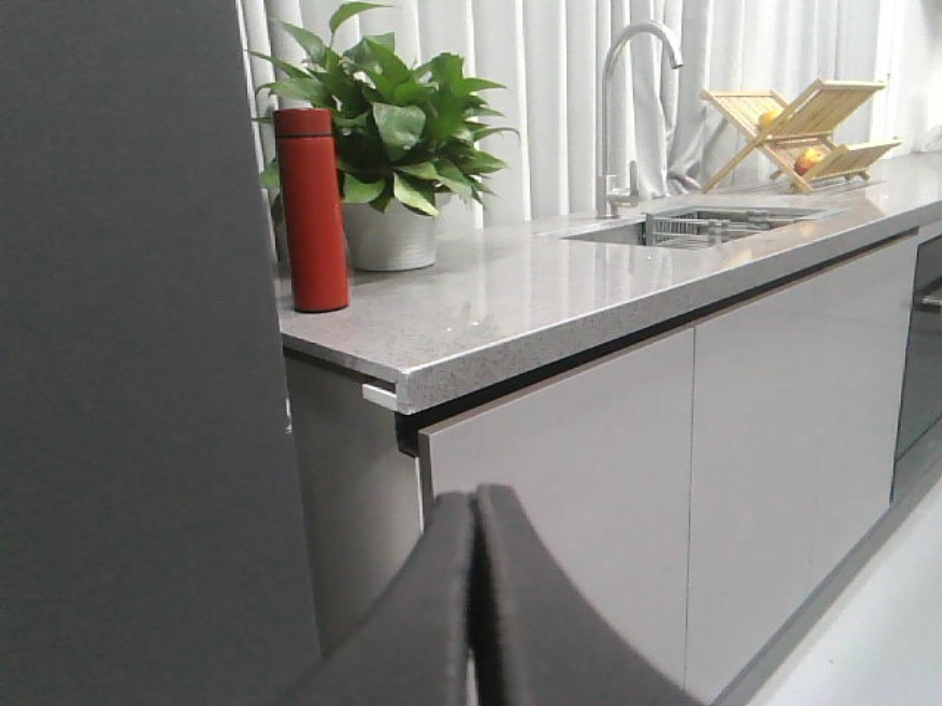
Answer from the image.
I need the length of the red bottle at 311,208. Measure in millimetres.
241 mm.
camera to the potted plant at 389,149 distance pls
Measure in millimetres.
1014 mm.
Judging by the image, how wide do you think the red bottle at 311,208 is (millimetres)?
66 mm.
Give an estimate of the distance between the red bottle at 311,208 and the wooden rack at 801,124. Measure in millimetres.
1837 mm.
